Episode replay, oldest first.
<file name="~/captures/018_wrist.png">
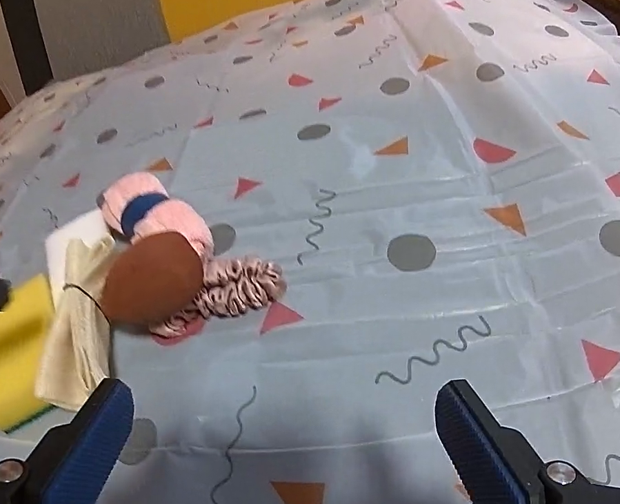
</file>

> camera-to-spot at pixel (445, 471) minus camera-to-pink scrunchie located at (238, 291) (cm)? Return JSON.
{"answer_cm": -8.0}
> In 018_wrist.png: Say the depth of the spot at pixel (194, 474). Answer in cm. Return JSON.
{"answer_cm": 18.6}
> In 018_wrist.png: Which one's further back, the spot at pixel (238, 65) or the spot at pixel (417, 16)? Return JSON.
{"answer": "spot at pixel (238, 65)"}
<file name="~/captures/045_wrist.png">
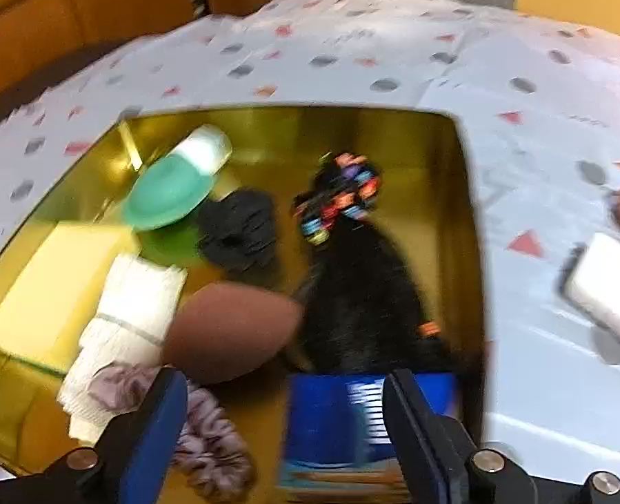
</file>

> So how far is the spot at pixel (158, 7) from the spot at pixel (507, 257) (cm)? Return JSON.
{"answer_cm": 113.9}
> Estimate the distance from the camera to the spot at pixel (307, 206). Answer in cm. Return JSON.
{"answer_cm": 24.2}
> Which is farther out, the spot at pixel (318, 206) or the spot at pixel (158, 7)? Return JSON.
{"answer": "spot at pixel (158, 7)"}
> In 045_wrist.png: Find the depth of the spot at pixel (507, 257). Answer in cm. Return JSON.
{"answer_cm": 25.3}
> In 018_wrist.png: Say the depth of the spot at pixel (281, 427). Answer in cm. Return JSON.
{"answer_cm": 19.9}
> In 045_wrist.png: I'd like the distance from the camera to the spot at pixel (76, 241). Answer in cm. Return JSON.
{"answer_cm": 25.2}
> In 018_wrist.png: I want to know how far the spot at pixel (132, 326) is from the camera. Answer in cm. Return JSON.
{"answer_cm": 26.1}
